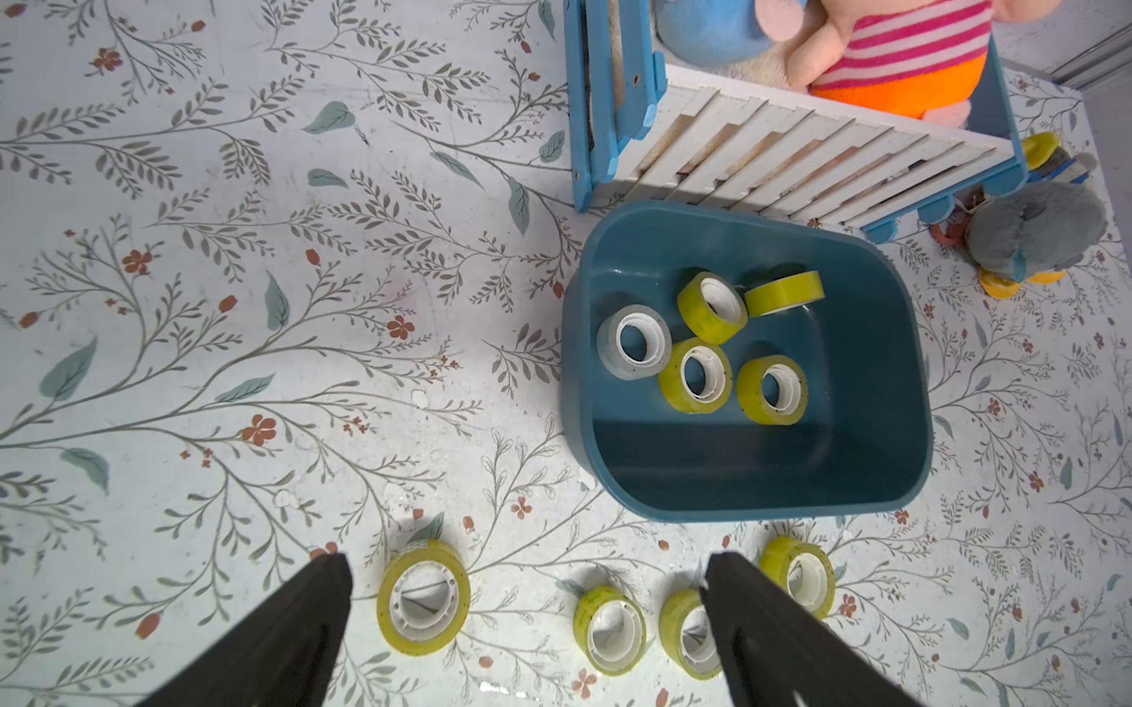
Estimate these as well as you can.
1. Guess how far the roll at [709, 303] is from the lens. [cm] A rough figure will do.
Around 30 centimetres.
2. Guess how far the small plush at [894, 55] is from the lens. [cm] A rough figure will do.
Around 25 centimetres.
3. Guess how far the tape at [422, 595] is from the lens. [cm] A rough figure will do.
Around 22 centimetres.
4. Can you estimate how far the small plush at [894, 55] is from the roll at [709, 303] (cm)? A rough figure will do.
Around 18 centimetres.
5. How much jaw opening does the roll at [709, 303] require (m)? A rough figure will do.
Around 0.05 metres.
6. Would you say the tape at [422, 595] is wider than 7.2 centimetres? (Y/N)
N.
